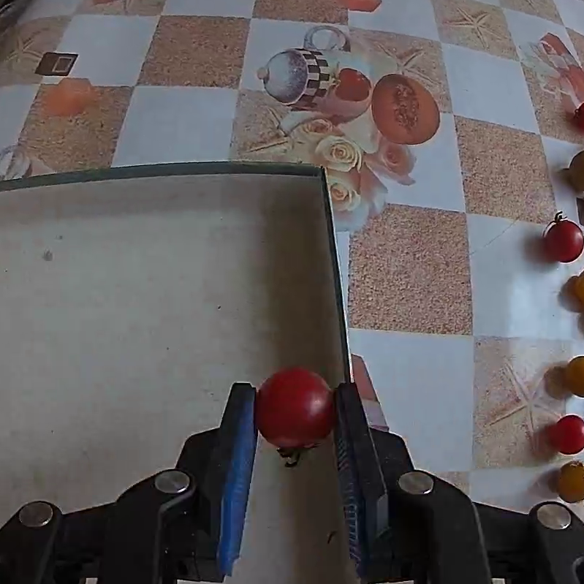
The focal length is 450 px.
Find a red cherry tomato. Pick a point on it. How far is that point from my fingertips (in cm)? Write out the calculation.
Where the fingertips would meet: at (293, 397), depth ≈ 13.1 cm
Red cherry tomato: at (292, 406), depth ≈ 11.2 cm
Ahead = object depth − fingertip depth = 11.2 − 13.1 = -1.9 cm
Right of the fingertips ≈ 0.0 cm
Down from the fingertips ≈ -0.2 cm
Total distance = √(ahead² + right² + down²) = √((-1.9)² + 0.0² + (-0.2)²) = 1.9 cm
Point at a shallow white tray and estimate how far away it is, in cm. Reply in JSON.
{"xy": [73, 324], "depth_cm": 18.5}
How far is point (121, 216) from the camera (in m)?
0.202
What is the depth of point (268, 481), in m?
0.174
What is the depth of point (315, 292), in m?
0.201
